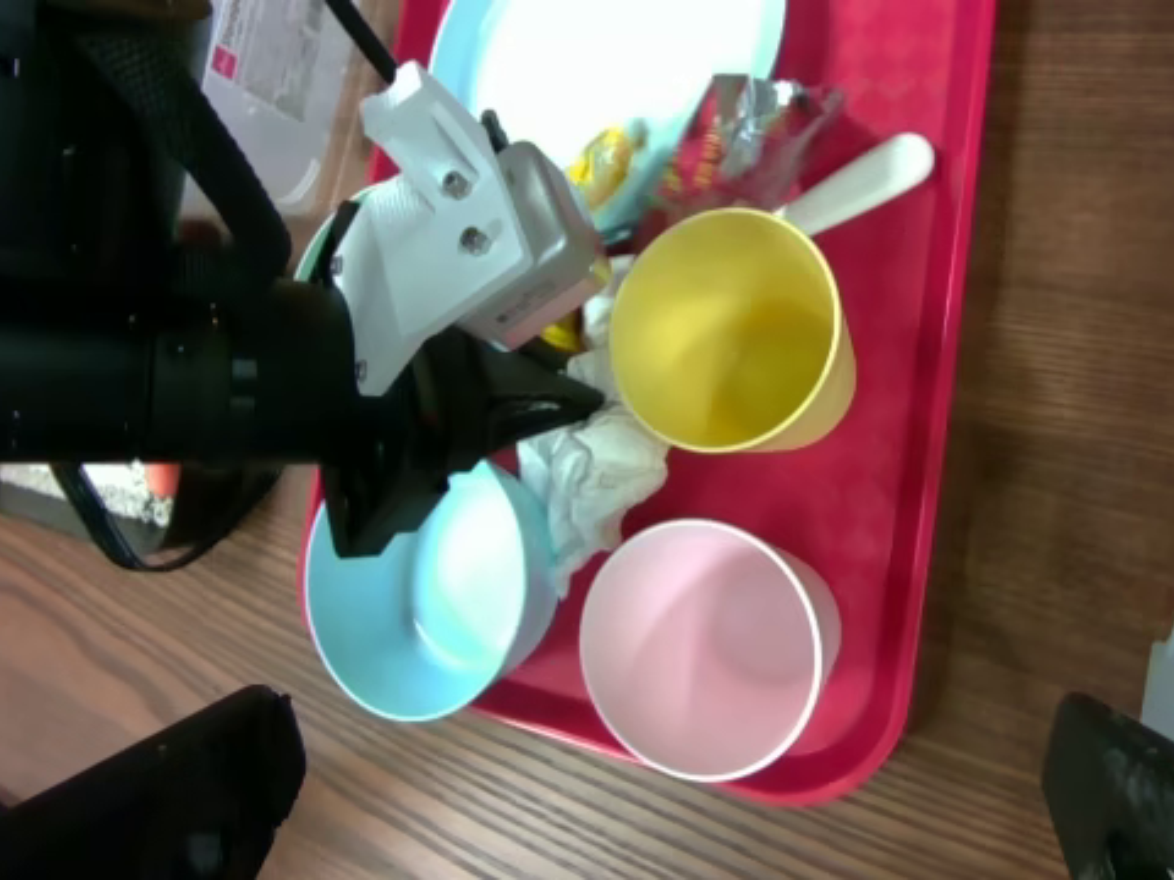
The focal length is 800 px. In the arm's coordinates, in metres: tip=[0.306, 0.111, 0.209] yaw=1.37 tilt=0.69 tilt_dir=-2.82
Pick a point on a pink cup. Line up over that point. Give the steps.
Pink cup: pixel (708, 619)
Spot straight below the gripper: (888, 618)
Gap right in the picture ≈ -0.067 m
Gap up in the picture ≈ -0.002 m
Picture right, in the arm's axes = (cos(yaw), sin(yaw)) = (cos(1.37), sin(1.37)) = (0.199, 0.980)
Picture up, in the arm's axes = (-sin(yaw), cos(yaw)) = (-0.980, 0.199)
Move = gap right * picture right + gap up * picture up = -0.067 * (0.199, 0.980) + (-0.002) * (-0.980, 0.199) = (-0.011, -0.066) m
Target = tip + move = (0.306, 0.111) + (-0.011, -0.066) = (0.295, 0.045) m
Length of the move = sqrt((-0.011)^2 + (-0.066)^2) = 0.067 m
Lined up already (within 0.02 m)? 0.067 >= 0.02, so no
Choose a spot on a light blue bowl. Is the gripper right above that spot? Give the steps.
Light blue bowl: pixel (431, 614)
Spot straight below the gripper: (888, 618)
Gap right in the picture ≈ -0.214 m
Gap up in the picture ≈ -0.007 m
Picture right, in the arm's axes = (cos(yaw), sin(yaw)) = (cos(1.37), sin(1.37)) = (0.199, 0.980)
Picture up, in the arm's axes = (-sin(yaw), cos(yaw)) = (-0.980, 0.199)
Move = gap right * picture right + gap up * picture up = -0.214 * (0.199, 0.980) + (-0.007) * (-0.980, 0.199) = (-0.036, -0.211) m
Target = tip + move = (0.306, 0.111) + (-0.036, -0.211) = (0.270, -0.100) m
Length of the move = sqrt((-0.036)^2 + (-0.211)^2) = 0.214 m
Lined up (within 0.02 m)? 0.214 >= 0.02, so no
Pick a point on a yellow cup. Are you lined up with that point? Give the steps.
Yellow cup: pixel (734, 365)
Spot straight below the gripper: (888, 618)
Gap right in the picture ≈ -0.054 m
Gap up in the picture ≈ 0.097 m
Picture right, in the arm's axes = (cos(yaw), sin(yaw)) = (cos(1.37), sin(1.37)) = (0.199, 0.980)
Picture up, in the arm's axes = (-sin(yaw), cos(yaw)) = (-0.980, 0.199)
Move = gap right * picture right + gap up * picture up = -0.054 * (0.199, 0.980) + 0.097 * (-0.980, 0.199) = (-0.106, -0.034) m
Target = tip + move = (0.306, 0.111) + (-0.106, -0.034) = (0.200, 0.077) m
Length of the move = sqrt((-0.106)^2 + (-0.034)^2) = 0.111 m
Lined up (within 0.02 m)? 0.111 >= 0.02, so no
